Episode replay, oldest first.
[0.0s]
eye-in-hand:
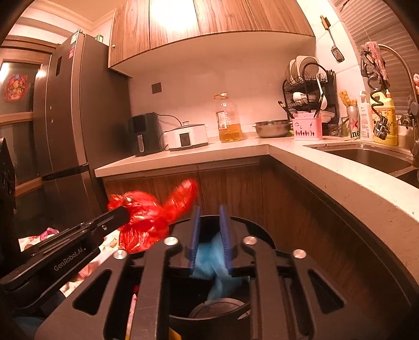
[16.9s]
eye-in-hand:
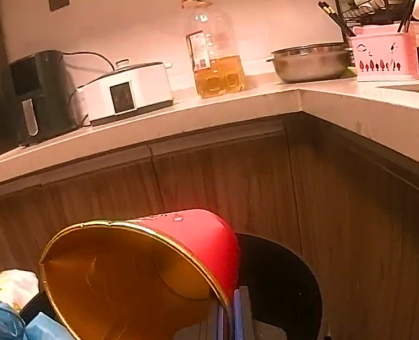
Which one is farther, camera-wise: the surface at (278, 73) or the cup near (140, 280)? surface at (278, 73)
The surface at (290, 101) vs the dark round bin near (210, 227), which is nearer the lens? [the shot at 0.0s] dark round bin near (210, 227)
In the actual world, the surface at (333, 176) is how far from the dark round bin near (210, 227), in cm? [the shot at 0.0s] 25.3
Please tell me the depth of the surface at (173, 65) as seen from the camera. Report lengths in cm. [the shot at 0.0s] 114.3
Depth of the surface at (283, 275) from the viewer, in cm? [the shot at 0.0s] 6.2
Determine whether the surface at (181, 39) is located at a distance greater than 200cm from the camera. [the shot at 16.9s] nope
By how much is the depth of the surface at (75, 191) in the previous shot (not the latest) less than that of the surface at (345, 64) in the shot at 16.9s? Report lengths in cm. 26.3
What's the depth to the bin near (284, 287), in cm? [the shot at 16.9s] 24.1
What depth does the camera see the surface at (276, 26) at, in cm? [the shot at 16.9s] 118.8
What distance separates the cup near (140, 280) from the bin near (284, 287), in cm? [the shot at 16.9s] 12.7
